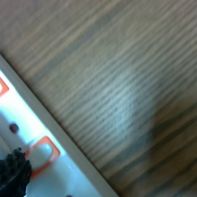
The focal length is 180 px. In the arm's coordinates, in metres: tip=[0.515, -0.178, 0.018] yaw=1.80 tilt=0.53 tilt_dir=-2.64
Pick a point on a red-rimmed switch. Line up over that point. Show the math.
Red-rimmed switch: at (42, 153)
Spot straight below the gripper: (124, 152)
Offset right in the image ≈ -0.047 m
Offset up in the image ≈ 0.003 m
Image right, in the arm's axes = (cos(yaw), sin(yaw)) = (cos(1.80), sin(1.80)) = (-0.227, 0.974)
Image up, in the arm's axes = (-sin(yaw), cos(yaw)) = (-0.974, -0.227)
Move = offset right * image right + offset up * image up = -0.047 * (-0.227, 0.974) + 0.003 * (-0.974, -0.227) = (0.008, -0.046) m
Goal = tip + move = (0.515, -0.178) + (0.008, -0.046) = (0.523, -0.224) m
Distance to move = sqrt(0.008^2 + (-0.046)^2) = 0.047 m
Lined up before the move (within 0.02 m)? 0.047 >= 0.02, so no
